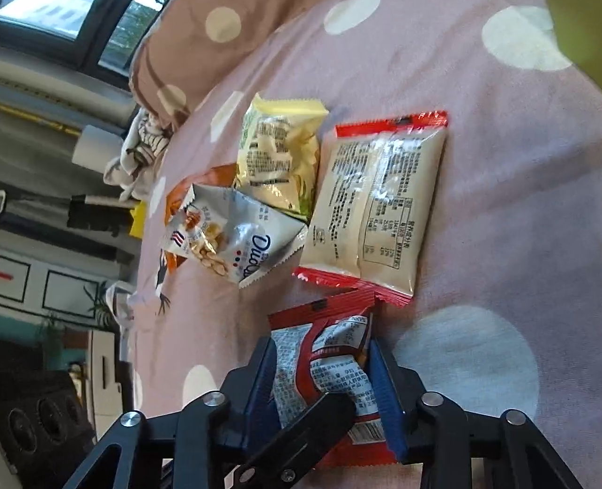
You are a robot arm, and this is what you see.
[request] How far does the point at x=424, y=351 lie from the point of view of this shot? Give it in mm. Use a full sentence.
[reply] Along the camera's viewing axis, the point at x=424, y=351 is 101mm out.
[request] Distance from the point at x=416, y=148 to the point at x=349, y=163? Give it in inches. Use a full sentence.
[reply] The Euclidean distance from the point at x=349, y=163 to the point at x=416, y=148 measures 1.5in.
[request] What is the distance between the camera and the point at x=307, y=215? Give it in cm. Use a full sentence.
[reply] From the viewpoint of this photo, the point at x=307, y=215 is 16.9cm away.
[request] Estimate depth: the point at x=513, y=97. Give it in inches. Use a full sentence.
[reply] From the viewpoint of this photo, the point at x=513, y=97 is 3.8in away.
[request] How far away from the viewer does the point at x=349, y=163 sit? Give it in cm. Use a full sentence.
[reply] From the lens, the point at x=349, y=163 is about 14.7cm away.
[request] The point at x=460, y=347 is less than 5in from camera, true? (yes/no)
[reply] Yes.
